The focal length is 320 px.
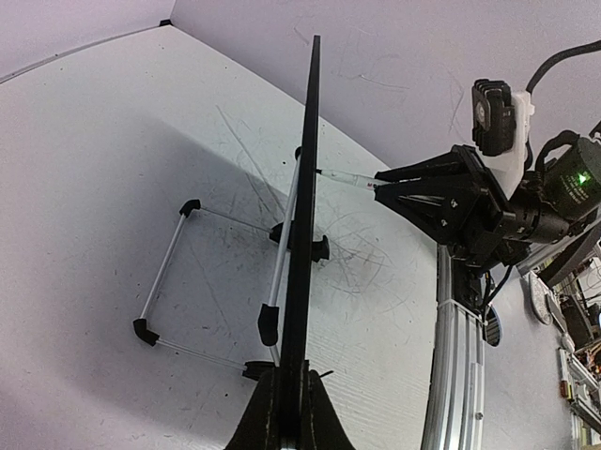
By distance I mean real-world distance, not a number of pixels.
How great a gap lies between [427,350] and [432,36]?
52.0 centimetres

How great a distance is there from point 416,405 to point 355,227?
255 millimetres

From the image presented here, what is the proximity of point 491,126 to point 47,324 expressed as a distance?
0.366 metres

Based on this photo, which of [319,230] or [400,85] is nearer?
[319,230]

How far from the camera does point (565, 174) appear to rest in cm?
19.3

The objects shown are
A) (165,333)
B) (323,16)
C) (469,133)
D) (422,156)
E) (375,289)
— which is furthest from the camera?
(422,156)

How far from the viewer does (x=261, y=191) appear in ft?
1.323

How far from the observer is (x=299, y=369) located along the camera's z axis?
0.079 metres

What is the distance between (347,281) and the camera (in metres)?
0.383

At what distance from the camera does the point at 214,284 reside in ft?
0.973

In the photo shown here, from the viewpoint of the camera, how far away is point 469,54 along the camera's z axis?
46.8 cm

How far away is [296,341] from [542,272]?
3.897ft

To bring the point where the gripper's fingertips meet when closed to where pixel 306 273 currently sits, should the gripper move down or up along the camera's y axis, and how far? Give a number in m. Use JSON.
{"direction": "up", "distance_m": 0.037}

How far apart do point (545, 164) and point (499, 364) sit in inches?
14.95

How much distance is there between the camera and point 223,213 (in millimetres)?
352

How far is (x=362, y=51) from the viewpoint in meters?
0.535

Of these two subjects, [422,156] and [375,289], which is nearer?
[375,289]

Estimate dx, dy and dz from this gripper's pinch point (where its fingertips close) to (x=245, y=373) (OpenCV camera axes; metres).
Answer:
(-0.041, 0.083, 0.161)

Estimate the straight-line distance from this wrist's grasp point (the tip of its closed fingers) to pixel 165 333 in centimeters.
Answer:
19.2

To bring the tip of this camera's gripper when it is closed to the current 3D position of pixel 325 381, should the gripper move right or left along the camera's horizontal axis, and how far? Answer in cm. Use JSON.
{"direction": "right", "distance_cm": 3.2}

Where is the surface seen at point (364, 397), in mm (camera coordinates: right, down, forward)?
(76, 187, 295)

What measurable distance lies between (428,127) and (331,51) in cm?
24.2

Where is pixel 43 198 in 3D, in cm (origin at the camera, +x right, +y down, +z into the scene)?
(-24.6, -2.1, 24.9)

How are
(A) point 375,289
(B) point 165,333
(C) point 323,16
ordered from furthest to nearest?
(C) point 323,16, (A) point 375,289, (B) point 165,333

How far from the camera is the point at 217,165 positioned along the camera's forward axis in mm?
393

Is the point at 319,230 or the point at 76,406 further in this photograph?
the point at 319,230

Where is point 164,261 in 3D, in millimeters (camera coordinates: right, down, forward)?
(-120, 39, 283)
